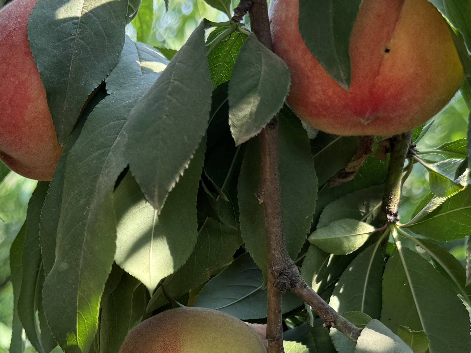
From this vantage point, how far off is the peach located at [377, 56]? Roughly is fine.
46 cm
